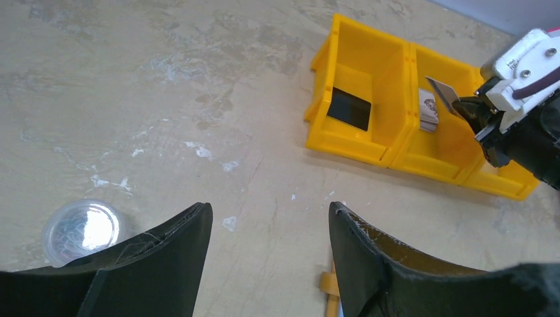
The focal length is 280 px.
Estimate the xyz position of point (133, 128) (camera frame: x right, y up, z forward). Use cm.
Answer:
(-17.6, 3.8, 32.9)

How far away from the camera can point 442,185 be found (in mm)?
435

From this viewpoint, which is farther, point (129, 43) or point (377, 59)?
point (377, 59)

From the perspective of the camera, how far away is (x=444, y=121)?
456mm

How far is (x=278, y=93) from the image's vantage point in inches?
15.88

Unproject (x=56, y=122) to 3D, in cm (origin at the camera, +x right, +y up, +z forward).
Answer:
(-24.9, 4.2, 30.7)

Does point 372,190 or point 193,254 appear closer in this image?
point 193,254

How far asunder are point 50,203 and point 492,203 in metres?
0.60

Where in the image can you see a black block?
(350, 107)

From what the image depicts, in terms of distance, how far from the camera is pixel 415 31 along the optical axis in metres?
0.54

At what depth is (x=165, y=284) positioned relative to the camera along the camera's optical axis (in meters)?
0.09

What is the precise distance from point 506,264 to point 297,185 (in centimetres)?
34.4

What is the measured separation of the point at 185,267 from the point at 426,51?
1.416 ft

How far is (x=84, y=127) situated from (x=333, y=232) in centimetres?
31.2

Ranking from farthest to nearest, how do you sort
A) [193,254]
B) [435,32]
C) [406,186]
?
[435,32] > [406,186] > [193,254]

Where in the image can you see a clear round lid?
(82, 228)

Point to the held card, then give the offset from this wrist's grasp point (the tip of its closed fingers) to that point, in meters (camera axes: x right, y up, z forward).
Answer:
(441, 91), offset (0.218, 0.118, 0.229)

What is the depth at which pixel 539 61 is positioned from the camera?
0.20 m

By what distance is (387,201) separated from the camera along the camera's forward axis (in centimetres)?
39.7

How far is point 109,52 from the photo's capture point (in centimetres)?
35.0
